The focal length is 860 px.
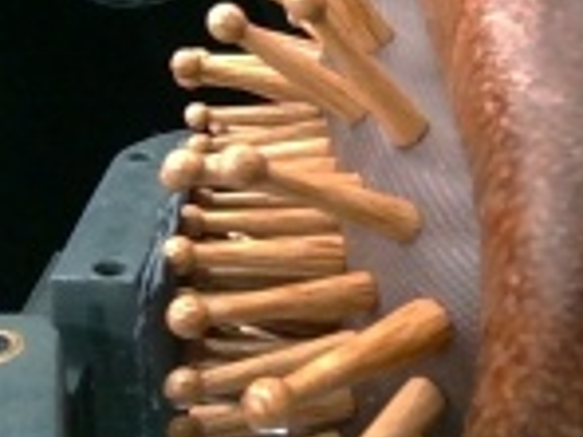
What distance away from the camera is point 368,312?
0.300 ft

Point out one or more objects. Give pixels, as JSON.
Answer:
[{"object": "hairbrush", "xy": [486, 246]}]

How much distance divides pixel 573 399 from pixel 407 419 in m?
0.020

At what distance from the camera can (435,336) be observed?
3.21 inches

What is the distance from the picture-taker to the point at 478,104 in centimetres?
7.1

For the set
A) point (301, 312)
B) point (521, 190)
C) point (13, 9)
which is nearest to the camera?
point (521, 190)

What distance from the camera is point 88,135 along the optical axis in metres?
1.402

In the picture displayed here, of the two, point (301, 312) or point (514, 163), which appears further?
point (301, 312)

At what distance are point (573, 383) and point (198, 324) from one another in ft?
0.124

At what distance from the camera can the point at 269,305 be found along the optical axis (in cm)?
8.9

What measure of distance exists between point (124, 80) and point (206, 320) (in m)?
1.396

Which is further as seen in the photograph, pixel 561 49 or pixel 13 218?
pixel 13 218

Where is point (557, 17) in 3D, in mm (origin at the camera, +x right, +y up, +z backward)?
(22, 17, -70)

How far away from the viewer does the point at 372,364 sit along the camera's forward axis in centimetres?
8.1

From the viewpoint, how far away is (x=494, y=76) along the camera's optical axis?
7.0cm

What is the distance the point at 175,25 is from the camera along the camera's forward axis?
4.867ft

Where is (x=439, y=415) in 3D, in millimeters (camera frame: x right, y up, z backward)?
(14, -18, -83)
